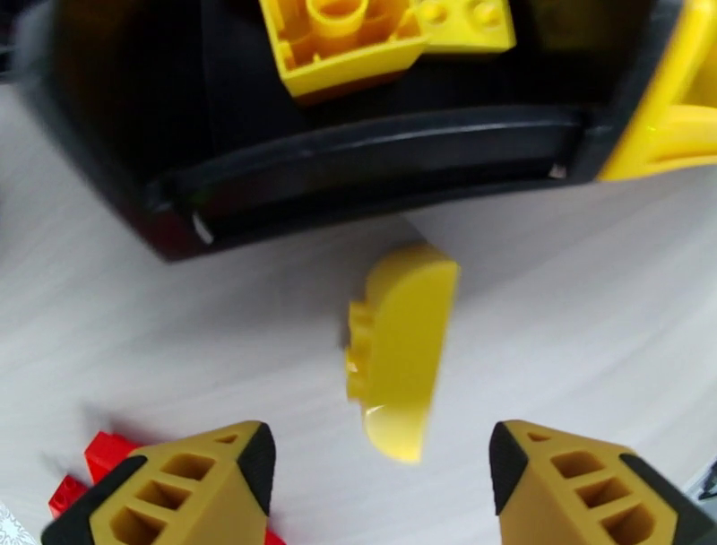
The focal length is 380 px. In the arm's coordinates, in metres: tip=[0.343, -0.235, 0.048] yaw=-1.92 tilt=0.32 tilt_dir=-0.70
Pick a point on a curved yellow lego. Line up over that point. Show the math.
Curved yellow lego: pixel (398, 350)
Going straight down, the gripper lands at: (376, 435)
Error right in the image: about 0.005 m
Error up in the image: about 0.027 m
Image right, in the arm's axes = (cos(yaw), sin(yaw)) = (cos(-1.92), sin(-1.92)) = (-0.342, -0.940)
Image up, in the arm's axes = (-sin(yaw), cos(yaw)) = (0.940, -0.342)
Move = error right * image right + error up * image up = 0.005 * (-0.342, -0.940) + 0.027 * (0.940, -0.342) = (0.024, -0.014) m
Target = tip + move = (0.343, -0.235) + (0.024, -0.014) = (0.367, -0.249) m
Length of the move = sqrt(0.024^2 + (-0.014)^2) = 0.028 m
Lined up before moving (within 0.02 m)? 0.028 >= 0.02, so no
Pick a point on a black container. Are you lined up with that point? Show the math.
Black container: pixel (358, 171)
Going straight down, the gripper lands at: (376, 435)
Error right in the image: about -0.006 m
Error up in the image: about 0.069 m
Image right, in the arm's axes = (cos(yaw), sin(yaw)) = (cos(-1.92), sin(-1.92)) = (-0.342, -0.940)
Image up, in the arm's axes = (-sin(yaw), cos(yaw)) = (0.940, -0.342)
Move = error right * image right + error up * image up = -0.006 * (-0.342, -0.940) + 0.069 * (0.940, -0.342) = (0.067, -0.018) m
Target = tip + move = (0.343, -0.235) + (0.067, -0.018) = (0.410, -0.253) m
Length of the move = sqrt(0.067^2 + (-0.018)^2) = 0.069 m
Lined up (within 0.02 m)? 0.069 >= 0.02, so no
